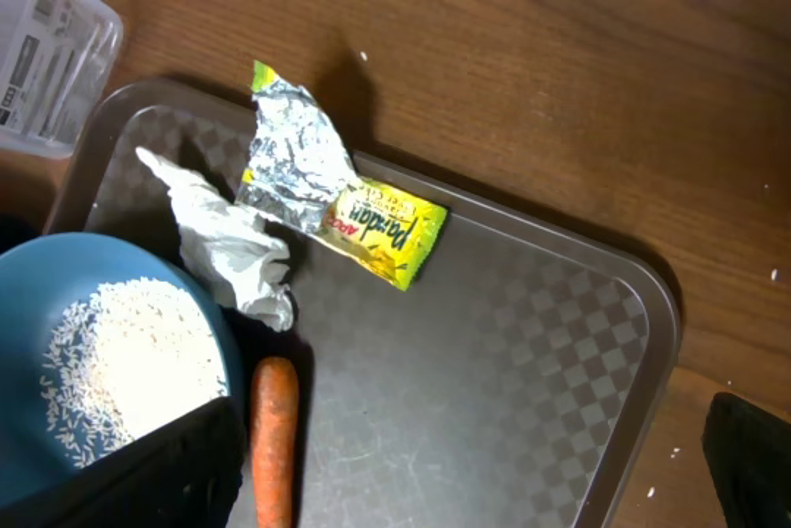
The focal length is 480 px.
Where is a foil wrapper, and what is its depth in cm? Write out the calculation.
Position in the image: (299, 173)
Endpoints: (293, 228), (312, 98)
Span in the image = √((312 - 293)² + (228 - 98)²) = 131 px
True span ≈ 7.9 cm
Depth = focal length × true span / span in the image = 480 × 7.9 / 131 = 28.9 cm
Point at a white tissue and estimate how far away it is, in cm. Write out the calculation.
Position in the image: (230, 254)
Endpoints: (136, 151), (292, 316)
Span in the image = √((292 - 136)² + (316 - 151)²) = 227 px
True span ≈ 14.5 cm
Depth = focal length × true span / span in the image = 480 × 14.5 / 227 = 30.7 cm
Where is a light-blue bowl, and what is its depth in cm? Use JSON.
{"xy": [54, 269], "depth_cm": 30.2}
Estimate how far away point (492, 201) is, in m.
0.30
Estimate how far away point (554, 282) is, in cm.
29.3
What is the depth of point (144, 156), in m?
0.30
